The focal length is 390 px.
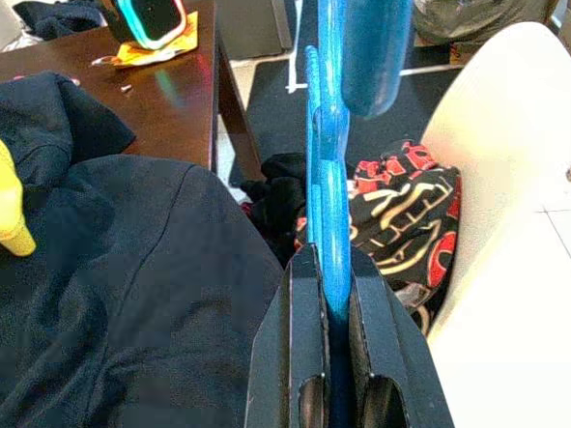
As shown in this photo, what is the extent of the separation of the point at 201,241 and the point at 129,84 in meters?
0.318

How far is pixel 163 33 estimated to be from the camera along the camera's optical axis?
20.57 inches

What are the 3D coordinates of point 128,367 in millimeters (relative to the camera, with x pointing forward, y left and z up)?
(207, 81, -80)

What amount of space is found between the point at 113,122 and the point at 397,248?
30.4 centimetres

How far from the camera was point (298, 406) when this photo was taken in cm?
6.1

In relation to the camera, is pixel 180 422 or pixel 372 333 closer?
pixel 372 333

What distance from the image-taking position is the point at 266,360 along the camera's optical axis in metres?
0.070

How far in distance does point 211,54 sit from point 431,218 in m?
0.336

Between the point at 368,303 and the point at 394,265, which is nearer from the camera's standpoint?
the point at 368,303

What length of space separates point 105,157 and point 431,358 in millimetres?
318

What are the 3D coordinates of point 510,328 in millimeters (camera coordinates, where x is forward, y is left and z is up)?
(872, -504, -257)

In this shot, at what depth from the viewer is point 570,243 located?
967 mm

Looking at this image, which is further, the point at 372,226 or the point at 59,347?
the point at 372,226

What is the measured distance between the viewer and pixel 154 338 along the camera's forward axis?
0.218m

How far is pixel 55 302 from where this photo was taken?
22.0 cm

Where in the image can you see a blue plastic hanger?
(329,218)

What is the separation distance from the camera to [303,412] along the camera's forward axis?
2.50 inches

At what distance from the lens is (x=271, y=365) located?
69 millimetres
